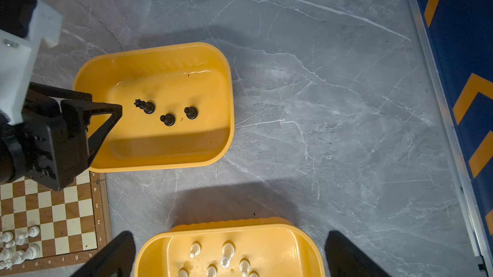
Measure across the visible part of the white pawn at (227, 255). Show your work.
True span ≈ 3.8 cm
Endpoints: (225, 267), (230, 242)
Span in the image = √((230 - 225)² + (267 - 242)²) = 25 px
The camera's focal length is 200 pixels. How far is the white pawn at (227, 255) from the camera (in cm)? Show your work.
Depth = focal length · true span / span in the image = 200 · 3.8 / 25 = 30.4 cm
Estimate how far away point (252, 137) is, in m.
0.325
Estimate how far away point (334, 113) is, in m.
0.313
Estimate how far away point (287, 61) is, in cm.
32.9
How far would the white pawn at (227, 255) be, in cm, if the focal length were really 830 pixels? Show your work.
Depth = focal length · true span / span in the image = 830 · 3.8 / 25 = 126.2 cm
